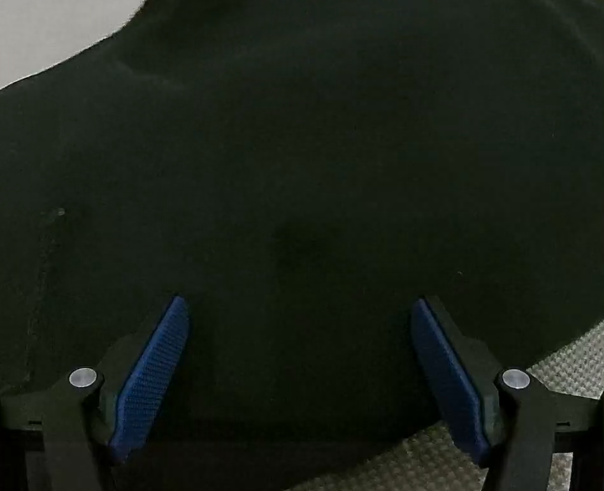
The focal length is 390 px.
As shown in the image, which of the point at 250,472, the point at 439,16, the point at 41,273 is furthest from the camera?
the point at 439,16

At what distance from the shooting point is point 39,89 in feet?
0.511

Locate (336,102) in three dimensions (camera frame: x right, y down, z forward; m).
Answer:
(0.014, -0.056, 0.148)

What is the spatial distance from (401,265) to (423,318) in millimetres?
24

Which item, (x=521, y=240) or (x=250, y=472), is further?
(x=521, y=240)

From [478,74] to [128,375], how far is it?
183 mm

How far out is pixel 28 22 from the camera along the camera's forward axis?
20.2cm

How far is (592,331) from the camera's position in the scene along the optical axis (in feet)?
0.388

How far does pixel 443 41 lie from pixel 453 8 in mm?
38

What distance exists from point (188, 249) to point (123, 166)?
4.5 centimetres

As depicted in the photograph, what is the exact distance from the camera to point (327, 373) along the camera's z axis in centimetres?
11.1

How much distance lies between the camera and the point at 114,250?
0.406 ft

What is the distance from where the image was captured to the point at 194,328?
4.49 inches

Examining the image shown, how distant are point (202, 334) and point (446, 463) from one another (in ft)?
0.279

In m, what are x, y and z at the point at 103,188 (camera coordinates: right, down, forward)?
(-0.074, -0.020, 0.132)

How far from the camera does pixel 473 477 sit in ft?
0.326

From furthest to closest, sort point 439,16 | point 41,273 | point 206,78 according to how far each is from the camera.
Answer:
point 439,16
point 206,78
point 41,273

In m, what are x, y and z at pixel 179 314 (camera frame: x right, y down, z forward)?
(-0.034, 0.020, 0.106)

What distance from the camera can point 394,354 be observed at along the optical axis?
113mm

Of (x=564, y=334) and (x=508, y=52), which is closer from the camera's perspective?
(x=564, y=334)

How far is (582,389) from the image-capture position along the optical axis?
11.0cm

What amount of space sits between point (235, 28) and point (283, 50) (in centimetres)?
3.1

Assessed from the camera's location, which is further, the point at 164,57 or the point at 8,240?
the point at 164,57
